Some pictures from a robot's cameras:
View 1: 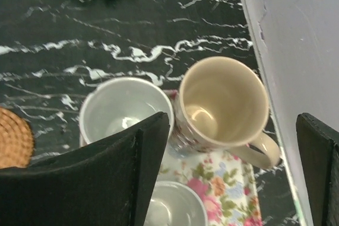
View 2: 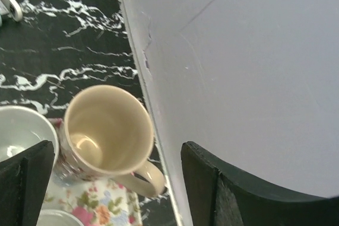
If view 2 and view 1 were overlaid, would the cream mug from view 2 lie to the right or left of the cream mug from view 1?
Left

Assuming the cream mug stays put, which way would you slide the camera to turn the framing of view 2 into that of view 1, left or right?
Left

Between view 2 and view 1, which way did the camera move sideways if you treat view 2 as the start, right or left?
Left

